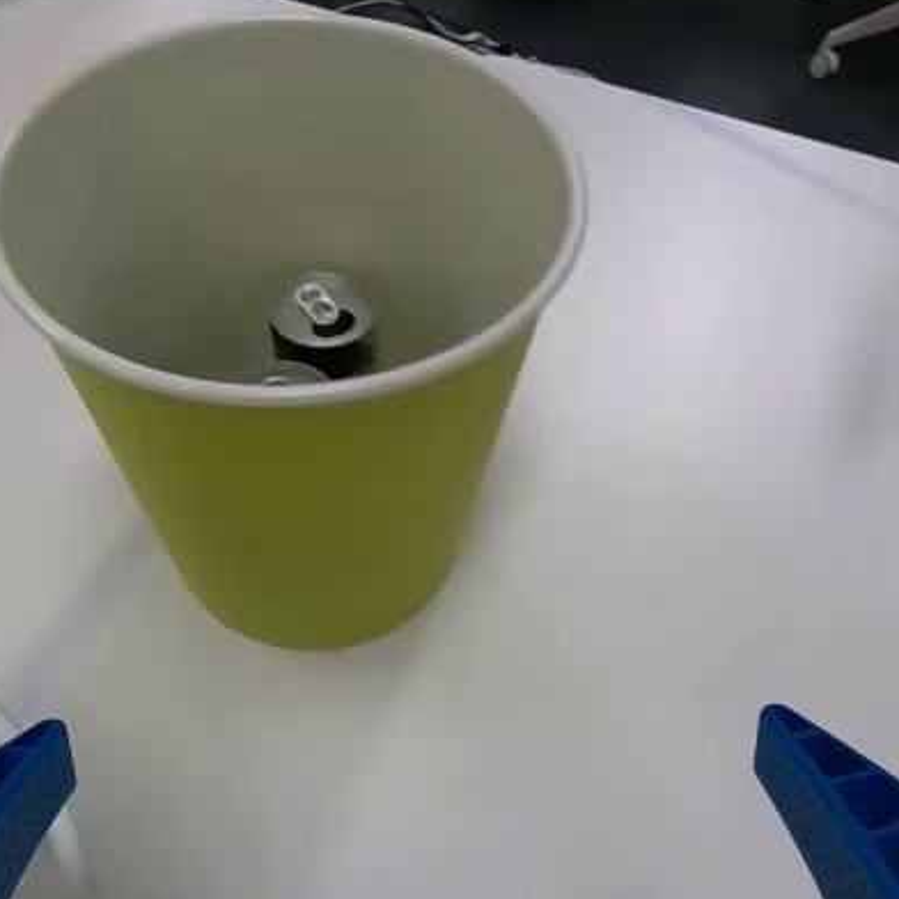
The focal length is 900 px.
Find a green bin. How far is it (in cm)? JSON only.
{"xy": [313, 482], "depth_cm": 30.4}
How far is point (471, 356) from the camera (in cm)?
26.9
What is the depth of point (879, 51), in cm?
229.9
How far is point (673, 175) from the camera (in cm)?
69.0
